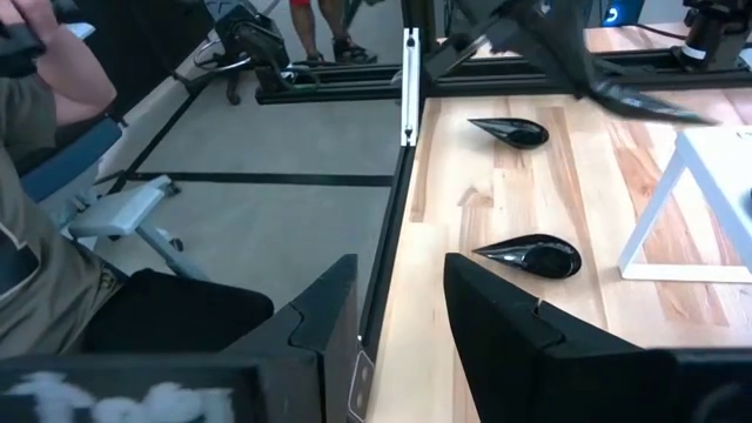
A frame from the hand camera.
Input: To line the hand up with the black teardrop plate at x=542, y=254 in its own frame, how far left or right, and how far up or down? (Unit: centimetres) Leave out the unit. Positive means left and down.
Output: -14.0, 10.4
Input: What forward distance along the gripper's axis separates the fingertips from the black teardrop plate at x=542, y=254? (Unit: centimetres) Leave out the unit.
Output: 21.4
